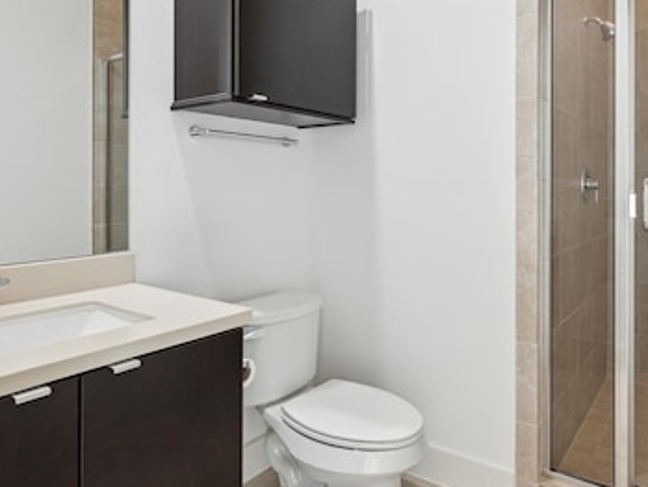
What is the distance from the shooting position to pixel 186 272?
1.90 metres

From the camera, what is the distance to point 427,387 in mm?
1987

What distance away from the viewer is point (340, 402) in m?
1.76

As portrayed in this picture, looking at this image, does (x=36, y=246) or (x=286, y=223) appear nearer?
(x=36, y=246)

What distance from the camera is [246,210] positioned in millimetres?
2056

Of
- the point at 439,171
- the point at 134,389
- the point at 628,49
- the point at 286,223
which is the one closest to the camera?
the point at 134,389

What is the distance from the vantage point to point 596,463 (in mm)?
1696

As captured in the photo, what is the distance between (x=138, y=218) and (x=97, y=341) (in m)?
0.70

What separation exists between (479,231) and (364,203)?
526 millimetres

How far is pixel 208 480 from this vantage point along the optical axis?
4.33 feet

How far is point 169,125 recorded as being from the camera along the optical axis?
1.80 metres

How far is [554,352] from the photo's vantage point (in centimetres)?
173

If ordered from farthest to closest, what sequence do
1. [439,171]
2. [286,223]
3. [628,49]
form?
[286,223] > [439,171] > [628,49]

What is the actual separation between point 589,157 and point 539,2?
0.56 meters

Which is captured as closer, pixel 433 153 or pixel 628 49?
pixel 628 49

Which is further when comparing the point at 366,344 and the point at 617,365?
the point at 366,344

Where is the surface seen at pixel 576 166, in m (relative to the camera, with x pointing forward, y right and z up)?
(1.66, 0.91, 0.27)

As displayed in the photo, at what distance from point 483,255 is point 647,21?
98cm

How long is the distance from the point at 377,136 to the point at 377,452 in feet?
3.79

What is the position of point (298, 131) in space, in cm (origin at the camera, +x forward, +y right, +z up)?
(222, -10, 50)

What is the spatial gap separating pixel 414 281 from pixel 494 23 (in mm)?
1014

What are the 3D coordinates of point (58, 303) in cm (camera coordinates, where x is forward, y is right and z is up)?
(151, -68, -15)

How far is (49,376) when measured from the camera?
3.41ft
